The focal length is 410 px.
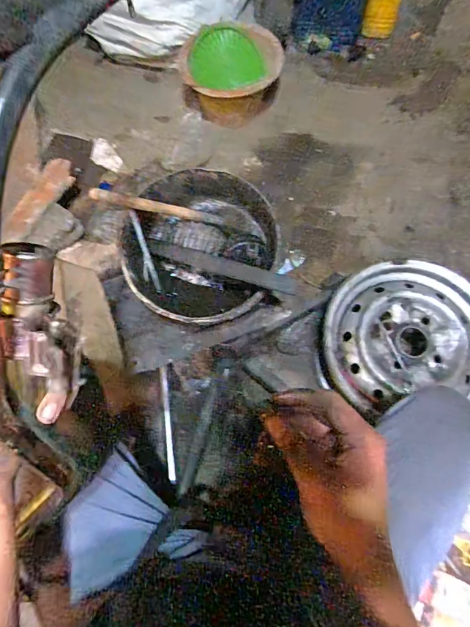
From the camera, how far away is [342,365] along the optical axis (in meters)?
0.829

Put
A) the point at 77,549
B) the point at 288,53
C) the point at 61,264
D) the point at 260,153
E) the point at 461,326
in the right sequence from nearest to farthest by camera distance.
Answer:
the point at 77,549 < the point at 461,326 < the point at 61,264 < the point at 260,153 < the point at 288,53

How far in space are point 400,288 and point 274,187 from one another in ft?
1.486

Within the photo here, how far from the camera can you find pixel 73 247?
1012 millimetres

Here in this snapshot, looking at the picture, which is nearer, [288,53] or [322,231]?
[322,231]

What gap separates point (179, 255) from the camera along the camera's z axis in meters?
0.564

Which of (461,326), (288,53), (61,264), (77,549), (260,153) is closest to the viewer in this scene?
(77,549)

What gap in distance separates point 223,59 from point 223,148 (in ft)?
0.714

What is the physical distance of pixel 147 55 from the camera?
1123mm

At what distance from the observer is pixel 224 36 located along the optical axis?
1046 millimetres

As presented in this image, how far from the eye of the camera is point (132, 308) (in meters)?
0.564

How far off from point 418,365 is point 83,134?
1.048 m

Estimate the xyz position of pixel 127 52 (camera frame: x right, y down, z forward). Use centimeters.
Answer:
(-29.8, -72.5, 114.3)

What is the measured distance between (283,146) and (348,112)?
1.176ft

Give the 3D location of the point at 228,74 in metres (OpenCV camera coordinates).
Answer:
(-0.019, -0.641, 1.104)

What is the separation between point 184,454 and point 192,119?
846 millimetres

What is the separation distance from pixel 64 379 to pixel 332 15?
1290mm

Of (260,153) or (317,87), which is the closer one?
(260,153)

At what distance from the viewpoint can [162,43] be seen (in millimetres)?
1102

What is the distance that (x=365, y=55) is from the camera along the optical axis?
1.260 meters

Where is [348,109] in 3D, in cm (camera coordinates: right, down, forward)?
(35.7, -64.3, 129.8)

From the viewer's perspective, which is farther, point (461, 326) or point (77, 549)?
point (461, 326)

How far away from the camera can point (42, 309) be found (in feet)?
0.920
